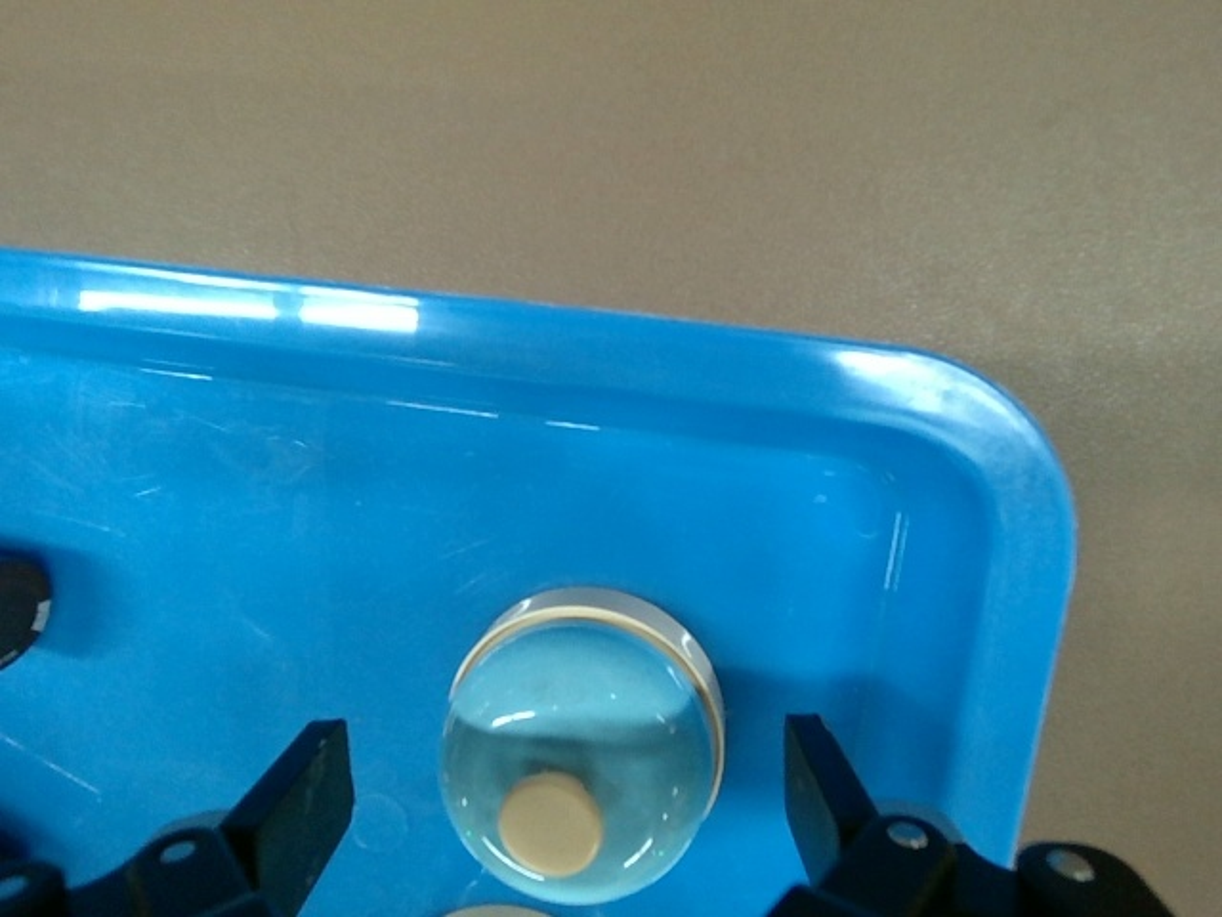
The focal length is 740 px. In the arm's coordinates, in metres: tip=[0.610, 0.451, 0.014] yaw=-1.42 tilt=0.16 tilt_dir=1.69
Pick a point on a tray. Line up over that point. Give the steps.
Tray: at (287, 488)
Spot straight below the gripper: (566, 730)
Offset right in the picture ≈ -0.071 m
Offset up in the picture ≈ 0.052 m
Picture right, in the arm's axes = (cos(yaw), sin(yaw)) = (cos(-1.42), sin(-1.42)) = (0.150, -0.989)
Picture up, in the arm's axes = (-sin(yaw), cos(yaw)) = (0.989, 0.150)
Move = offset right × picture right + offset up × picture up = -0.071 × (0.150, -0.989) + 0.052 × (0.989, 0.150) = (0.041, 0.078) m
New position = tip + move = (0.610, 0.451) + (0.041, 0.078) = (0.651, 0.529) m
Length of the move = √(0.041² + 0.078²) = 0.088 m
Lined up before the move (within 0.02 m)? 0.088 ≥ 0.02, so no
